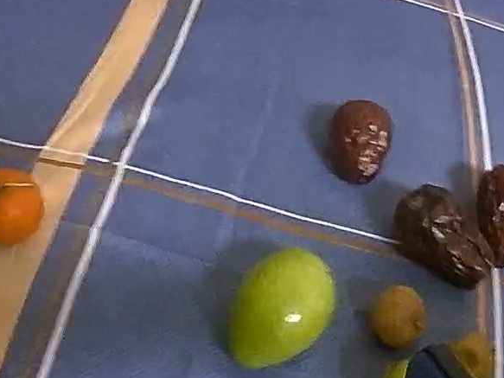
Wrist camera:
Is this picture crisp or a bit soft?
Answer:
A bit soft and grainy
The blue plaid-clothed table at pixel (172, 65) or the green mango at pixel (282, 309): which one is farther away from the camera?
Answer:
blue plaid-clothed table
How wide is the green mango at pixel (282, 309) where the fingers would close on it in centimeters? Digits only.
Answer:
5.3
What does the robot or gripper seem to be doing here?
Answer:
Perhaps picking up or sorting fruit
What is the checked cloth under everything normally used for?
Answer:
It is normally used to cover and protect a table.
